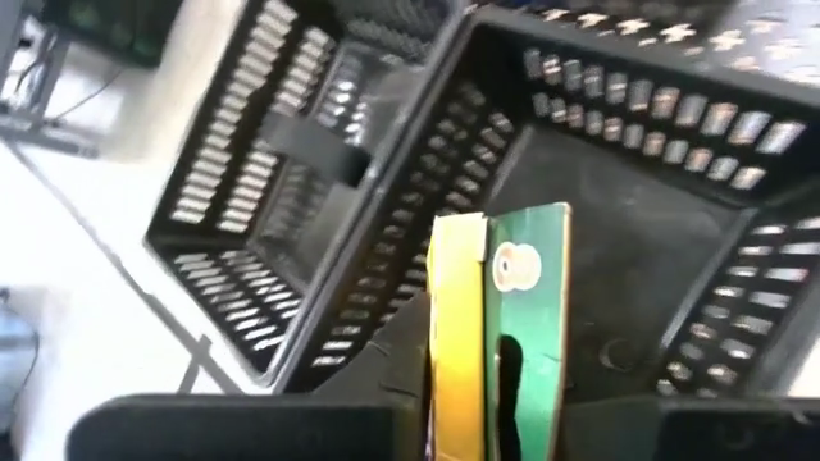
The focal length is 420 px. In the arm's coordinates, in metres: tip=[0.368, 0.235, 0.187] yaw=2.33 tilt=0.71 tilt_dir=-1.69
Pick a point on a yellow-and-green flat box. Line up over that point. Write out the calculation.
Yellow-and-green flat box: pixel (499, 319)
Going straight down, the gripper lands at: (518, 307)
Error right in the image ~ 0.024 m (measured parallel to the ground, though from here the point appears left of the landing spot)
Error up in the image ~ -0.002 m
Image right, in the arm's axes = (cos(yaw), sin(yaw)) = (cos(2.33), sin(2.33)) = (-0.688, 0.725)
Image up, in the arm's axes = (-sin(yaw), cos(yaw)) = (-0.725, -0.688)
Move = error right * image right + error up * image up = 0.024 * (-0.688, 0.725) + (-0.002) * (-0.725, -0.688) = (-0.015, 0.019) m
Target = tip + move = (0.368, 0.235) + (-0.015, 0.019) = (0.353, 0.254) m
Distance to move = sqrt((-0.015)**2 + 0.019**2) = 0.024 m
Lined up before the move (within 0.02 m)? 0.024 >= 0.02, so no
